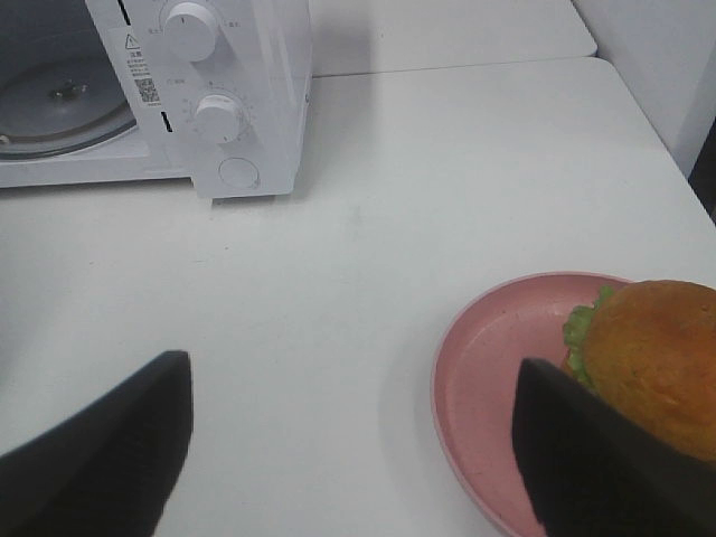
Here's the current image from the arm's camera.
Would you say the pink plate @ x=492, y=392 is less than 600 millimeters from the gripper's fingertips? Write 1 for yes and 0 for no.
1
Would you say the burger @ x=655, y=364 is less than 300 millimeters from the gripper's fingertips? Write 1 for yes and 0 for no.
1
